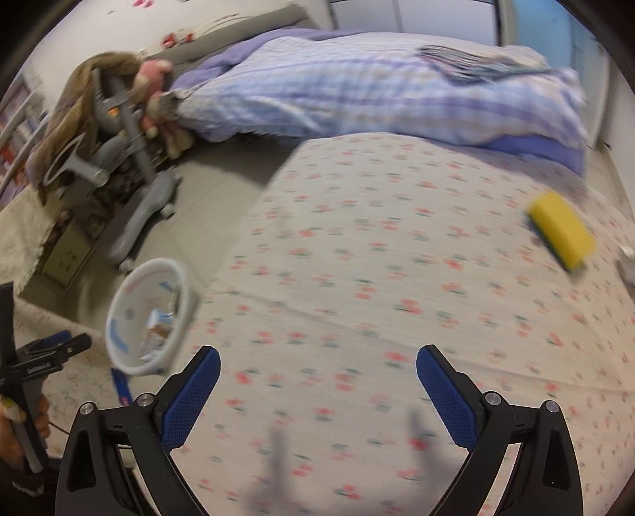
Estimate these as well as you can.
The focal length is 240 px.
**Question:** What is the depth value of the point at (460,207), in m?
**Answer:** 0.229 metres.

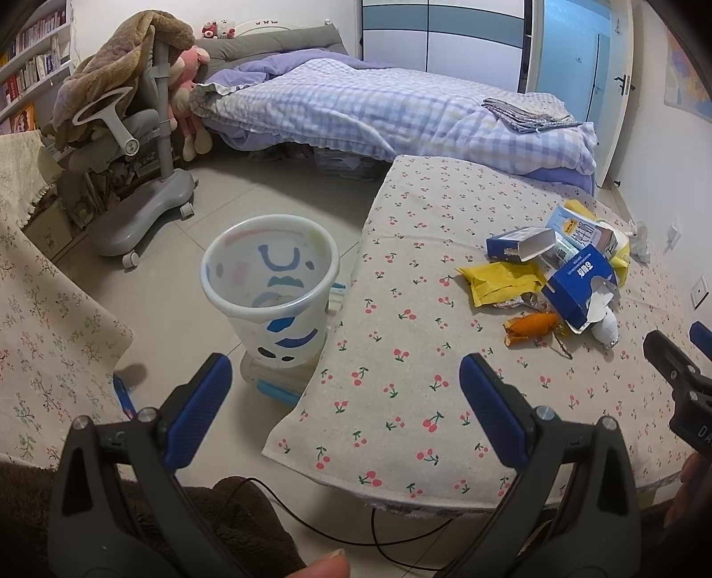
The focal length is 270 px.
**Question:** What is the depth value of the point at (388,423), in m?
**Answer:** 0.193 metres.

